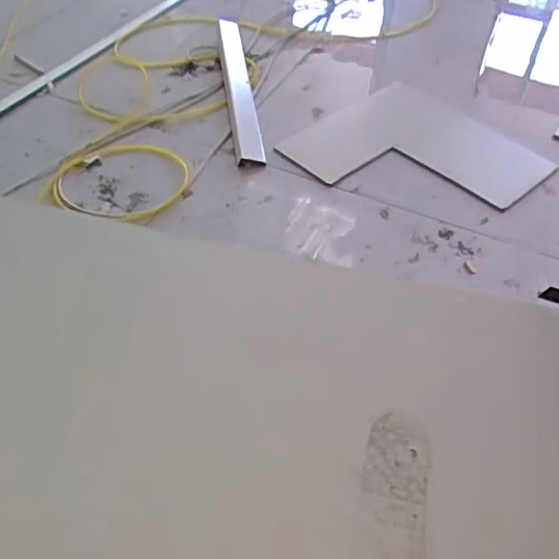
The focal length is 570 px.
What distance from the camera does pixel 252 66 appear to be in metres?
1.607

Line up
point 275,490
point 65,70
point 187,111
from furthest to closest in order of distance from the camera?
point 65,70 > point 187,111 > point 275,490

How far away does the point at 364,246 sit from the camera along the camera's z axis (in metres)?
1.162

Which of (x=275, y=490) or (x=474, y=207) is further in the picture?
(x=474, y=207)

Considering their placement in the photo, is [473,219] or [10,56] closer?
[473,219]

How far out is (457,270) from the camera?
1.128 meters

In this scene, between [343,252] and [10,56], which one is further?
[10,56]

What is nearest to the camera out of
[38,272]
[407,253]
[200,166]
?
[38,272]

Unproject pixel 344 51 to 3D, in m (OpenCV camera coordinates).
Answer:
(0.220, -0.770, 1.916)

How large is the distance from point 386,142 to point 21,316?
0.930m

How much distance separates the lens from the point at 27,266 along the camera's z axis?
964 millimetres

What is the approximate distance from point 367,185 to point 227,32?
0.761m

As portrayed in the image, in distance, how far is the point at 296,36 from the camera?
191.0cm

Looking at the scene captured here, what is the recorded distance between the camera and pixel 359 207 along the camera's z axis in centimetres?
121.4

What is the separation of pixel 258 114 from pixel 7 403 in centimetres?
90.4

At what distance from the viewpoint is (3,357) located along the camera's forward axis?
1.032 m

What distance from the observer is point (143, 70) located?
149.0 cm

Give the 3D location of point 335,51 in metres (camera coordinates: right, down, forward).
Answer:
(0.189, -0.763, 1.898)

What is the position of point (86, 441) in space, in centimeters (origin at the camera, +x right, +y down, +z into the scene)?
(-36.0, 30.3, 105.3)

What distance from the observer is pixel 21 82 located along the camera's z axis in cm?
153.1

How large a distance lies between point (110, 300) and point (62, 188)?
0.382 m

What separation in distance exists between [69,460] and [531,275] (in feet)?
3.134

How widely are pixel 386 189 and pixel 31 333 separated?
784mm
